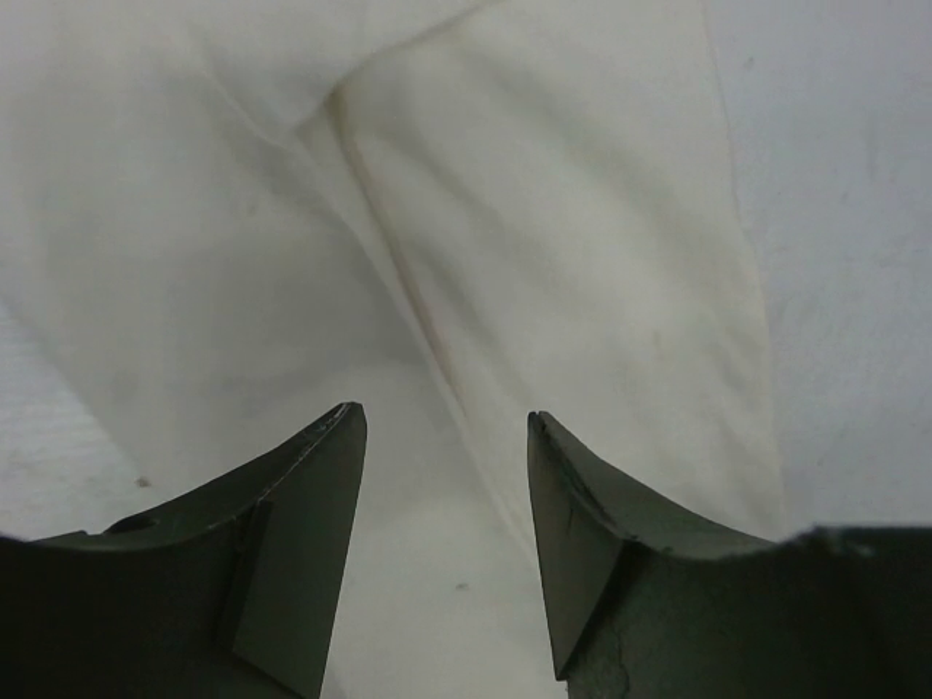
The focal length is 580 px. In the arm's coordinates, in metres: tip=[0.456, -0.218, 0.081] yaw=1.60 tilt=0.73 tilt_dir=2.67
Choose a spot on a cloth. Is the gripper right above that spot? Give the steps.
Cloth: pixel (554, 219)
Where the gripper would land: (384, 363)
Offset right in the picture ≈ 0.064 m
Offset up in the picture ≈ 0.049 m
Picture right, in the arm's axes = (cos(yaw), sin(yaw)) = (cos(1.60), sin(1.60)) = (-0.029, 1.000)
Picture up, in the arm's axes = (-sin(yaw), cos(yaw)) = (-1.000, -0.029)
Move = offset right * picture right + offset up * picture up = 0.064 * (-0.029, 1.000) + 0.049 * (-1.000, -0.029) = (-0.051, 0.063) m
Target = tip + move = (0.456, -0.218) + (-0.051, 0.063) = (0.405, -0.155) m
Distance to move = sqrt((-0.051)^2 + 0.063^2) = 0.081 m
Lined up (within 0.02 m)? 0.081 >= 0.02, so no
